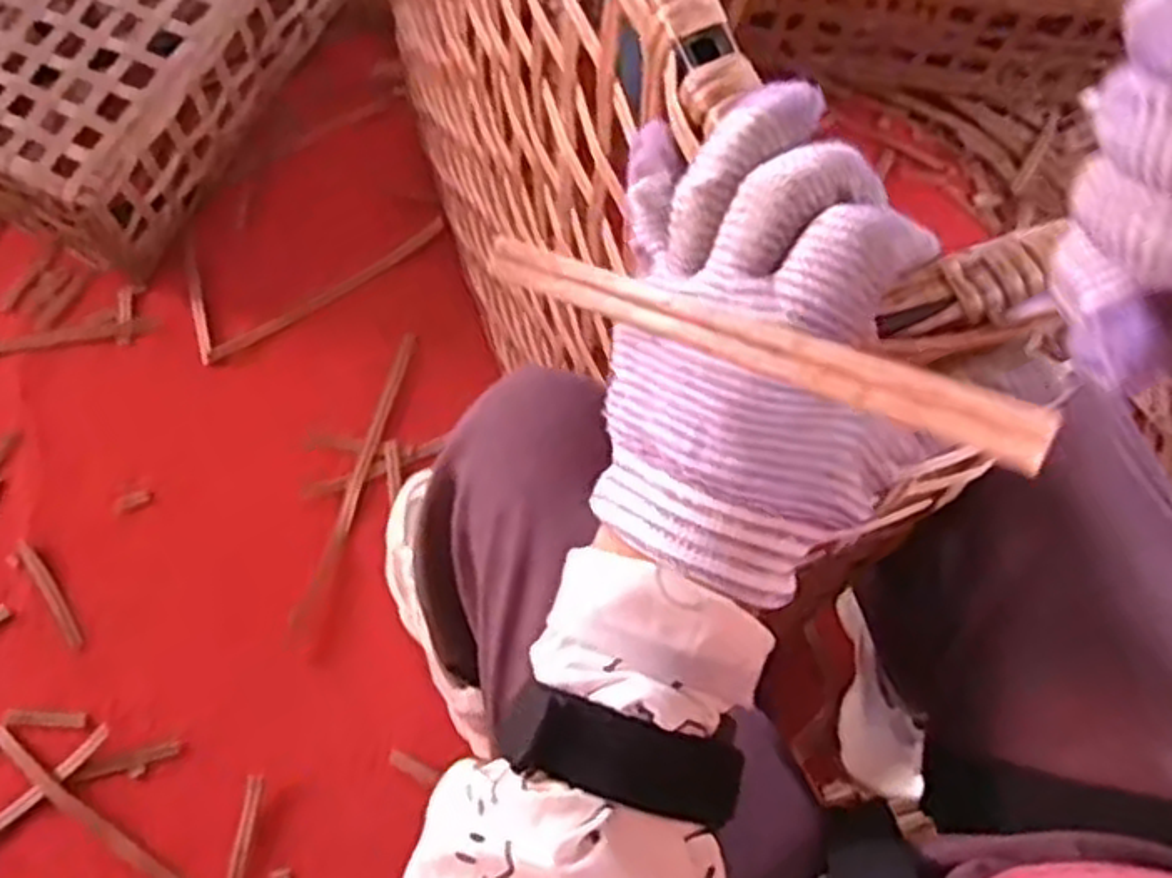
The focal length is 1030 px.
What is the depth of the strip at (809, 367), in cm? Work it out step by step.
Endpoints: (499, 238), (1052, 444)
Actual size: about 14.3 cm
Apparent size = sqrt((1052 - 499)^2 + (444 - 238)^2) = 590 px
Depth = focal length * actual size / apparent size = 1030 * 14.3 / 590 = 25.0 cm
